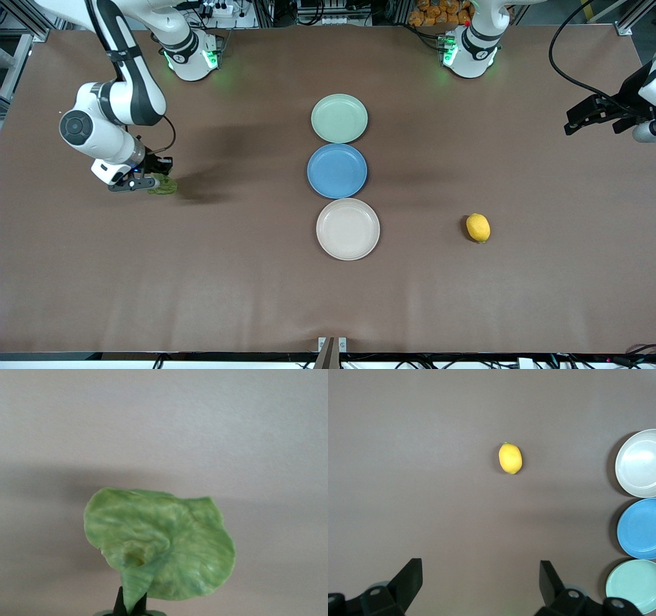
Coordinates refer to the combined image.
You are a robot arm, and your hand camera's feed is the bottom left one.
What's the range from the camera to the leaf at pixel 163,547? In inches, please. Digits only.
6

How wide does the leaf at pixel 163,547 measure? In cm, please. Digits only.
8

